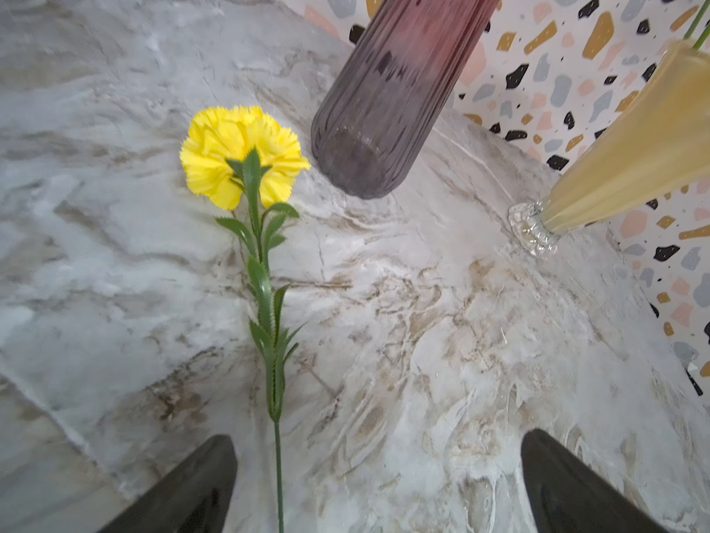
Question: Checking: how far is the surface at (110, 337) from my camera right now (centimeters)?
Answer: Its depth is about 16.2 centimeters.

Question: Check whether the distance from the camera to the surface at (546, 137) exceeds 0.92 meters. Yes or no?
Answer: no

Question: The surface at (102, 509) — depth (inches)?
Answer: That's 5.2 inches.

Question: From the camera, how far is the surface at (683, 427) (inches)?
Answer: Looks like 15.3 inches.

